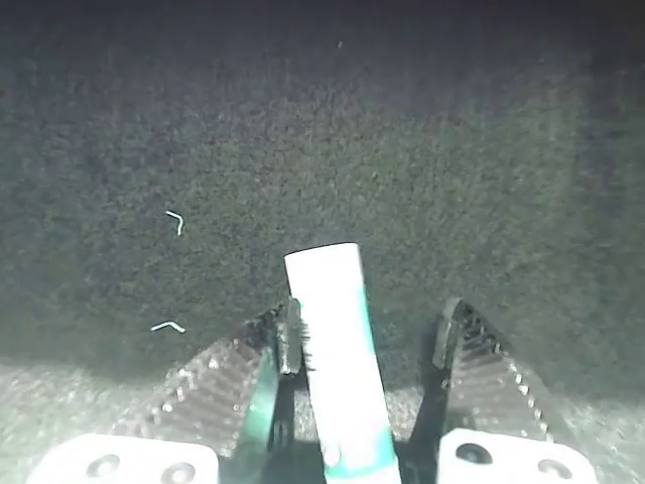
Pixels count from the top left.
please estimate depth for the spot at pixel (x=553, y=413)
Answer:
~8.6 cm.
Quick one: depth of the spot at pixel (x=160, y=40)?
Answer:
~14.9 cm.
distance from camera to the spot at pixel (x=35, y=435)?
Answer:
~14.0 cm.
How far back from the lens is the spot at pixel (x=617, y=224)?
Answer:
~14.4 cm.
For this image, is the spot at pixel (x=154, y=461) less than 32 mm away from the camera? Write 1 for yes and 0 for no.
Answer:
0
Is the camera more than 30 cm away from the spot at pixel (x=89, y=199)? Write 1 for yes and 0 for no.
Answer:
0
